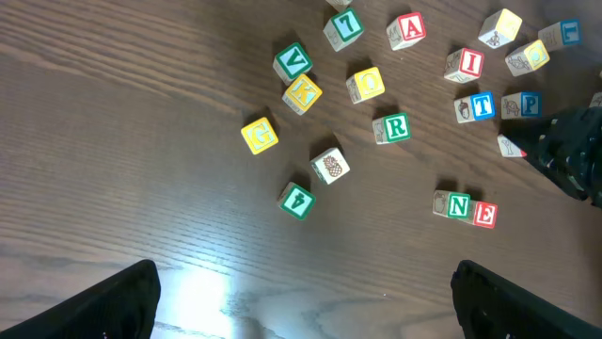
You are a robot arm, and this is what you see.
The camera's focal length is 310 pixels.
The green-edged cube near (295,201) lies roughly 232mm from the fingertips.
The yellow-faced cube near (258,132) lies roughly 238mm from the fingertips.
